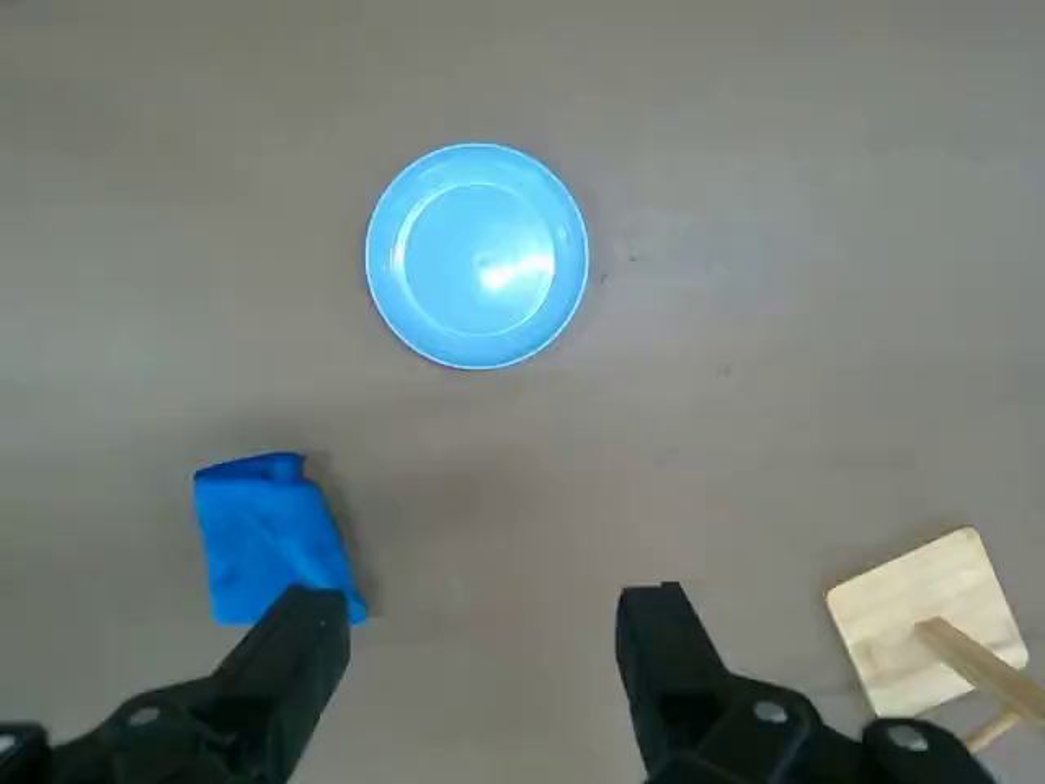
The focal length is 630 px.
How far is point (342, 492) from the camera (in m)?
0.609
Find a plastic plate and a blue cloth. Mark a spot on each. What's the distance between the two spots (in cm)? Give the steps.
Plastic plate: pixel (477, 255), depth ≈ 57.7 cm
Blue cloth: pixel (266, 538), depth ≈ 57.8 cm
Offset in the image plane ≈ 32.3 cm
Depth offset = 57.8 - 57.7 = 0.1 cm
Total distance = √(offset in the image plane² + depth offset²) = √(32.3² + 0.1²) = 32.3 cm
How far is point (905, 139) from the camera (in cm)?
57.5
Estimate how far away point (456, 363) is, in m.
0.576
